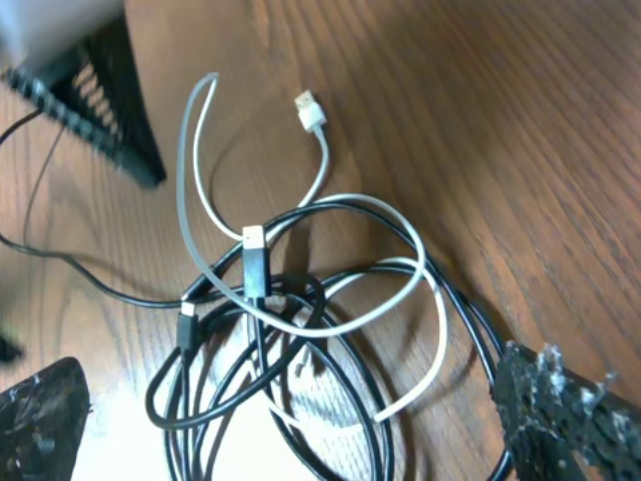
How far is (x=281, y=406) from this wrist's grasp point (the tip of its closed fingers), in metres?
0.151

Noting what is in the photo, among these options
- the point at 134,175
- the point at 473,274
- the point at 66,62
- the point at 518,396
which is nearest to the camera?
the point at 518,396

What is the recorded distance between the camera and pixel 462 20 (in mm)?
253

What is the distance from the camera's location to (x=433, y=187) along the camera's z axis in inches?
9.23

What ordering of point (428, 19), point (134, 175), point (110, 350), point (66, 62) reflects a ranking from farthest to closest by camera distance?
point (110, 350), point (428, 19), point (134, 175), point (66, 62)

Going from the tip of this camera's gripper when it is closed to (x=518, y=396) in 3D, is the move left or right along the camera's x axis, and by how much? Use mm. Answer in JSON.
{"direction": "right", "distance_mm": 48}

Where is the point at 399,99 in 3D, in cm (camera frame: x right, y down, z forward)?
(4.5, -8.1, 25.5)

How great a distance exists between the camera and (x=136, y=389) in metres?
0.272

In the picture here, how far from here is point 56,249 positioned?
0.337 metres

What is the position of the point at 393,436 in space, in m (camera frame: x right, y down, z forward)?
(0.034, 0.093, 0.210)

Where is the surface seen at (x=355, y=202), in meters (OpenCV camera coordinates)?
(0.019, -0.022, 0.249)

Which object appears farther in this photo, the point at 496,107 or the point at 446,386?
the point at 496,107

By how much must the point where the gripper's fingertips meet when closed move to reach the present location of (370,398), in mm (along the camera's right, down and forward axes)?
(34, 44, 124)

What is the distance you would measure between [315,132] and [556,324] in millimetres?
162

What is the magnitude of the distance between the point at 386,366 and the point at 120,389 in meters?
0.179

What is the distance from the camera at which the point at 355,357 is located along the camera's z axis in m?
0.222

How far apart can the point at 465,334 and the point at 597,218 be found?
0.077 m

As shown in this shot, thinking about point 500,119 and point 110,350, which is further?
point 110,350

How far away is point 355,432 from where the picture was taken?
21.7cm

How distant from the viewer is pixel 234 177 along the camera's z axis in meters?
0.286

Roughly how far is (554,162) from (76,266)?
32.4cm

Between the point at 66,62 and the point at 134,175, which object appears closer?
the point at 66,62

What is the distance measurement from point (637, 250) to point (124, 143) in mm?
225

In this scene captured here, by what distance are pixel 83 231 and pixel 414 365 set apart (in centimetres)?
26.9

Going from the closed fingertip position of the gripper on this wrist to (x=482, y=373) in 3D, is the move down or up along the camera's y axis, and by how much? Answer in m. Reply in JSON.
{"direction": "down", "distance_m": 0.026}

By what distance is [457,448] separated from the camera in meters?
0.200

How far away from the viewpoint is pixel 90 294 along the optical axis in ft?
1.015
